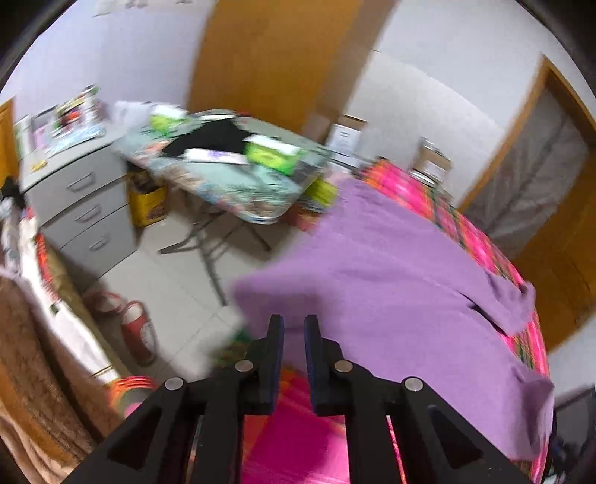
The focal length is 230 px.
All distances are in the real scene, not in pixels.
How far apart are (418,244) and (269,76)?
3.262 feet

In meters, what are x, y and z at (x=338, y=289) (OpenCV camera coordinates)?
(0.037, 0.024, 0.194)

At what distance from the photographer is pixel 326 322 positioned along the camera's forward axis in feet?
0.564

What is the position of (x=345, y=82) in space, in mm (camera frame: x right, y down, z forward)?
(260, -931, 906)

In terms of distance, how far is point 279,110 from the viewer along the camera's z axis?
0.874 metres

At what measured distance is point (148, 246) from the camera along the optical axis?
0.922m

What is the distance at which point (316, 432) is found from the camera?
0.122m

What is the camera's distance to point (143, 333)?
0.656 metres

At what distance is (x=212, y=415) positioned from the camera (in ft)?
0.172

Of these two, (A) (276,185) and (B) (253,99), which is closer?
(A) (276,185)

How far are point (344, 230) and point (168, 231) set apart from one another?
103.2cm

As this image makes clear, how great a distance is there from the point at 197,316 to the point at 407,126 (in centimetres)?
150.3

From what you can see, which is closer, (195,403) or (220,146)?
(195,403)

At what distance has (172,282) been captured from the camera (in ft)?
2.842

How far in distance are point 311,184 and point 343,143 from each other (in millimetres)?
358

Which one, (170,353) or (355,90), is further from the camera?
(355,90)

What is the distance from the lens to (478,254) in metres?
0.431

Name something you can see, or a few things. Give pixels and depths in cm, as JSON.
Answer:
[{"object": "purple sweater", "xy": [391, 283], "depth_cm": 21.8}]
